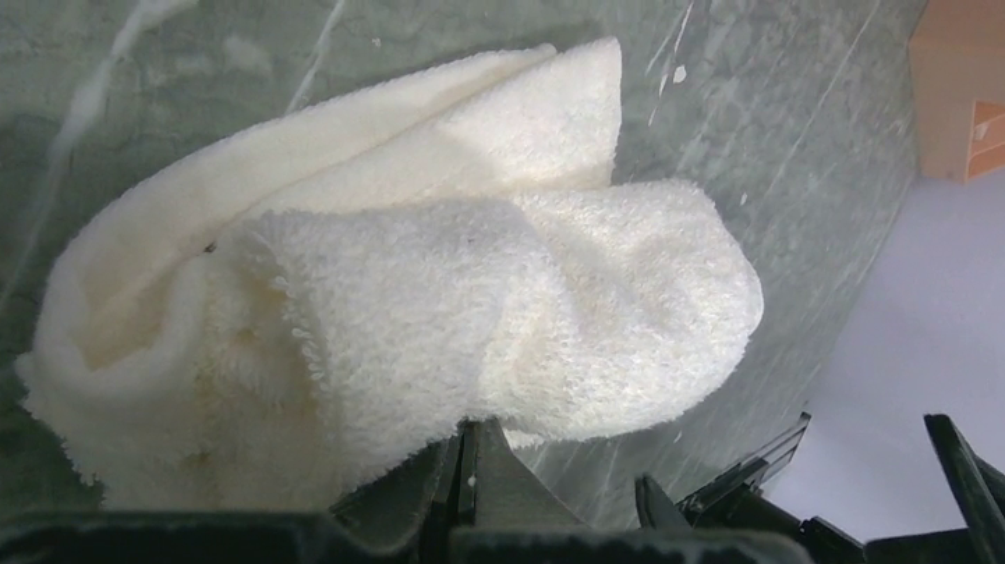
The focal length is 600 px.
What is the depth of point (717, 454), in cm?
49.3
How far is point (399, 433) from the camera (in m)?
0.105
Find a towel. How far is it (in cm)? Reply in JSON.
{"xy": [385, 272], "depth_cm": 10.6}
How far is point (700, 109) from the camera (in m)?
0.232
